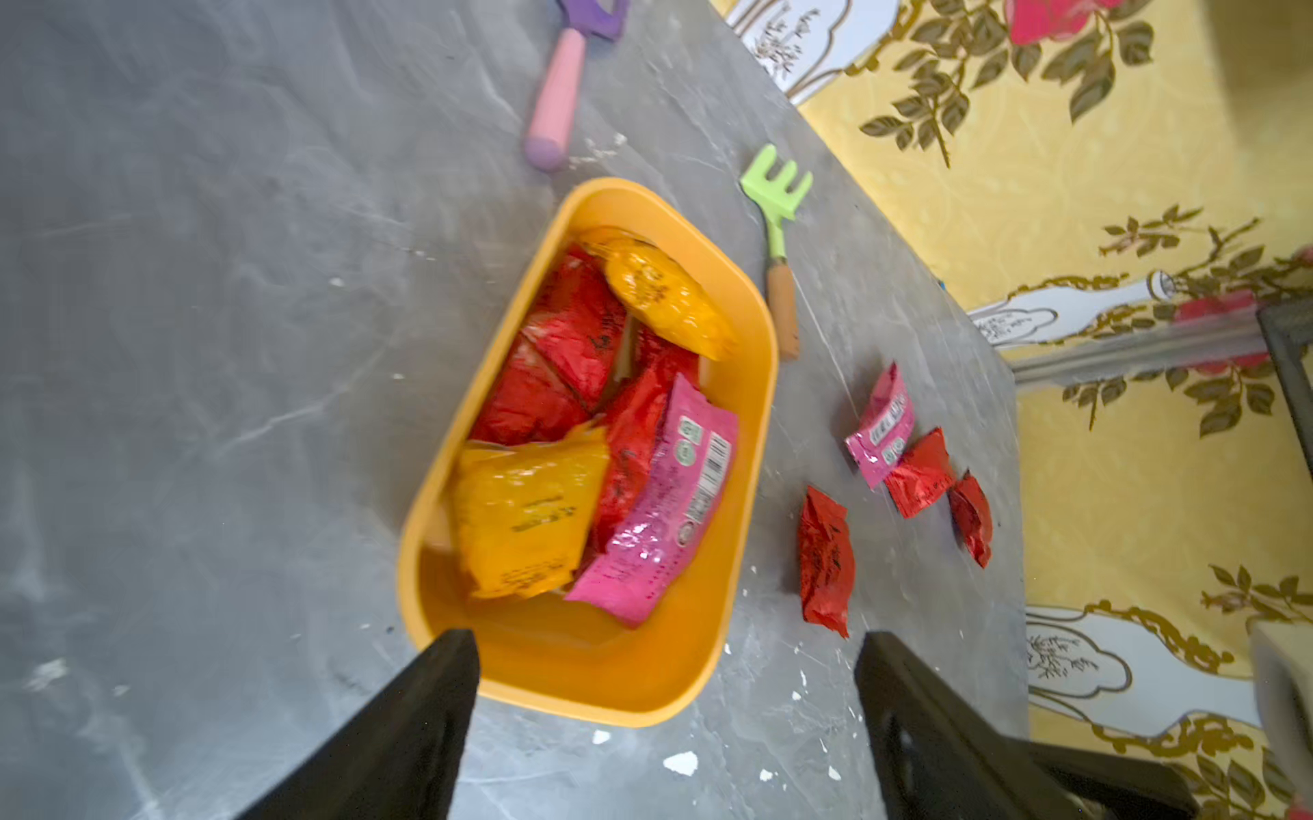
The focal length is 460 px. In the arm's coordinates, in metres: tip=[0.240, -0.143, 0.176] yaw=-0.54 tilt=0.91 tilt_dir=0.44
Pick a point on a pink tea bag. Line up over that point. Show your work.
Pink tea bag: at (654, 542)
Spot straight below the gripper: (483, 587)
Gap right in the image: about 0.090 m
Gap up in the image: about 0.015 m
Image right, in the arm's axes = (cos(yaw), sin(yaw)) = (cos(-0.54), sin(-0.54)) = (0.858, -0.514)
Image up, in the arm's axes = (-sin(yaw), cos(yaw)) = (0.514, 0.858)
Move = gap right * image right + gap up * image up = 0.090 * (0.858, -0.514) + 0.015 * (0.514, 0.858) = (0.085, -0.033) m
New position = tip + move = (0.240, -0.143) + (0.085, -0.033) = (0.325, -0.176) m
Length of the move = sqrt(0.085^2 + (-0.033)^2) = 0.091 m
Lined up before the move (within 0.02 m)? 0.091 >= 0.02, so no
